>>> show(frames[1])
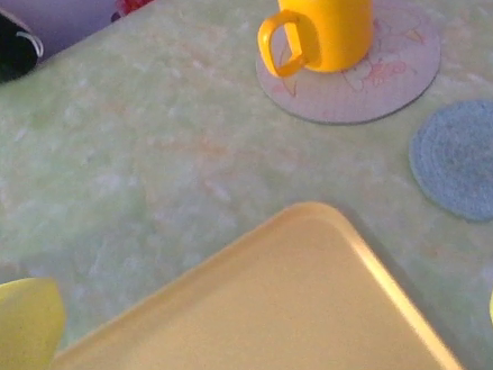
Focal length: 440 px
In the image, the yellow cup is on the right.
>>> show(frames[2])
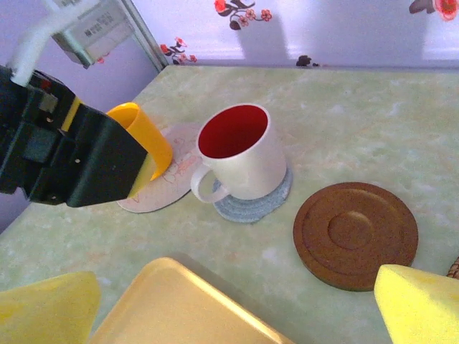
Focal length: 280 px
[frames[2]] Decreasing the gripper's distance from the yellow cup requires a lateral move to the left.
